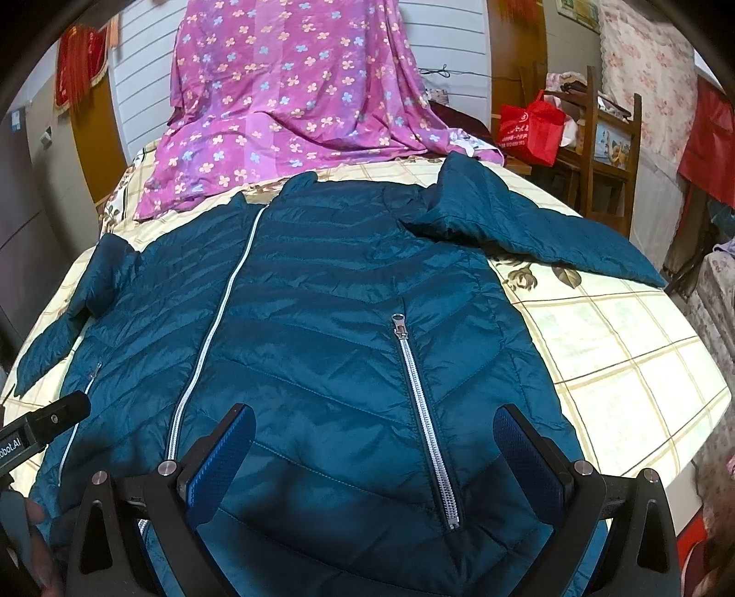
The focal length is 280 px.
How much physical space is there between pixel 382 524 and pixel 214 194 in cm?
88.7

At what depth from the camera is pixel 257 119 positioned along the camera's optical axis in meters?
0.740

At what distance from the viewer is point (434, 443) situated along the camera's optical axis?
0.516 feet

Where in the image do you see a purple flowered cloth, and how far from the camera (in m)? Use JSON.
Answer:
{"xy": [294, 92], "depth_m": 0.742}

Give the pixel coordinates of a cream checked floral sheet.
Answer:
(620, 349)

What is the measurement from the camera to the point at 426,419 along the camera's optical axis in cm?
16.9

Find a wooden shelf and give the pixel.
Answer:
(589, 153)

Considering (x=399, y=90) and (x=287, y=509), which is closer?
(x=287, y=509)

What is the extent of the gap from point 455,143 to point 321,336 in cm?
96.3

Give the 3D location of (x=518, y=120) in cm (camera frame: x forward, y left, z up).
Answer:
(86.3, -64.4, 89.7)

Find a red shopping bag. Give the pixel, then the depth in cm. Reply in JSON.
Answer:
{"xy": [528, 129], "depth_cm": 78.2}

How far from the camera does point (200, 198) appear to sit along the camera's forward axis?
665 mm

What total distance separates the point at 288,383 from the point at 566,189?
121.6 centimetres

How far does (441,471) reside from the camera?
14.4 cm

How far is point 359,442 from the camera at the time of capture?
0.515ft

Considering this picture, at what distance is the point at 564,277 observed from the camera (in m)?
0.290

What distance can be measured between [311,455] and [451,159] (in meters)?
0.412

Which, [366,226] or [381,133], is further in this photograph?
[381,133]

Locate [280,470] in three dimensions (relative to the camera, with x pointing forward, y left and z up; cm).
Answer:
(14.3, 5.2, -8.3)

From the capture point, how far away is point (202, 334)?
0.770ft

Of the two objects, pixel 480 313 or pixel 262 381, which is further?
pixel 480 313
